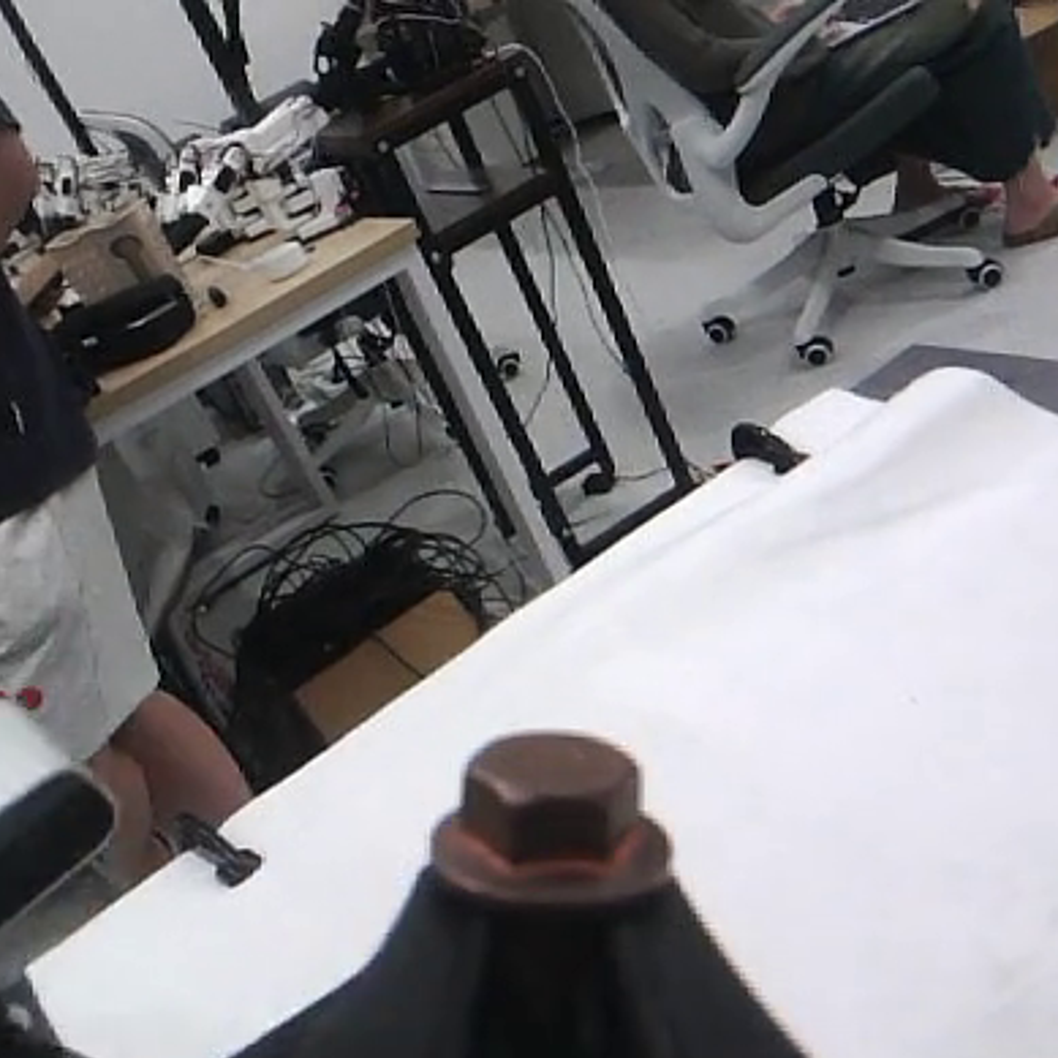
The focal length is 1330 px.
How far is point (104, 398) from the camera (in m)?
1.678
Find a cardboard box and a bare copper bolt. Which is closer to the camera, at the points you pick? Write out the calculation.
Cardboard box: pixel (436, 626), depth ≈ 209.3 cm
Bare copper bolt: pixel (553, 828), depth ≈ 11.0 cm
Comparison: 11.0 < 209.3
Answer: bare copper bolt
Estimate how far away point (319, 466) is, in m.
3.169
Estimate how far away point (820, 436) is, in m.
0.832
